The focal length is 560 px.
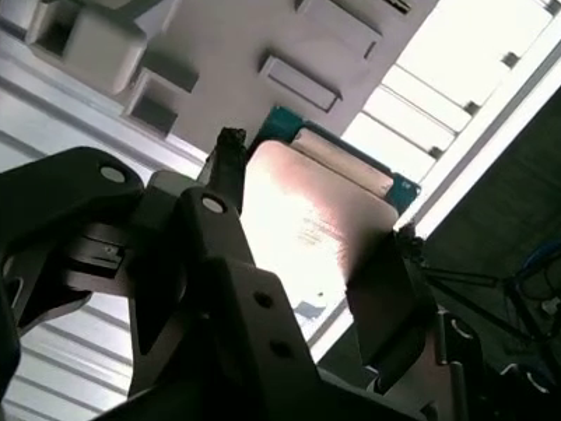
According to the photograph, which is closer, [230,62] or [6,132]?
[230,62]

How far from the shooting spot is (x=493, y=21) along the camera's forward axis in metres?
0.38

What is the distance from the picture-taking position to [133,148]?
0.42 metres

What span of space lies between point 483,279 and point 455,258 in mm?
91

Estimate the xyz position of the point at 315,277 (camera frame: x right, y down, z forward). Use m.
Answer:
(0.010, 0.019, 0.154)

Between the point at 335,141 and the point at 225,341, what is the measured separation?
0.07 metres

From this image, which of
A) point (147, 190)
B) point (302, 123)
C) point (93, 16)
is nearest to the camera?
point (147, 190)

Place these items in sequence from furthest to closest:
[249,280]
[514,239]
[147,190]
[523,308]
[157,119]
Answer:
[514,239] → [523,308] → [157,119] → [147,190] → [249,280]

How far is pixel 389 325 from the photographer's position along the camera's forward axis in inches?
5.21

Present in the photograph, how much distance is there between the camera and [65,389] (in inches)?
21.21

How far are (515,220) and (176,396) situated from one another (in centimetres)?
146.2

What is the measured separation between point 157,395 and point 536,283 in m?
1.47

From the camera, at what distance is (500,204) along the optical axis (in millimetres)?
1385

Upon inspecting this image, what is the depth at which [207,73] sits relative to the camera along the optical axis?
1.269 feet

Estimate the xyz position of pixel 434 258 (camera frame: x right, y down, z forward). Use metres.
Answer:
(0.401, 0.125, 1.454)

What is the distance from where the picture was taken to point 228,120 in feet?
1.32

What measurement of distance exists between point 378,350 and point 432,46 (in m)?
0.30

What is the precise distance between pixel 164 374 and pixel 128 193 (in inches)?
1.35

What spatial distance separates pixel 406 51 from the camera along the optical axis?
38.5 cm

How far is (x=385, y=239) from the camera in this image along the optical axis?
0.15 m

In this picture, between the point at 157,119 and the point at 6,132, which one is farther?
the point at 6,132

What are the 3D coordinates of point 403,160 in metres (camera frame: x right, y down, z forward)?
(0.092, -0.037, 0.424)

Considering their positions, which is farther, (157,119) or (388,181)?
(157,119)
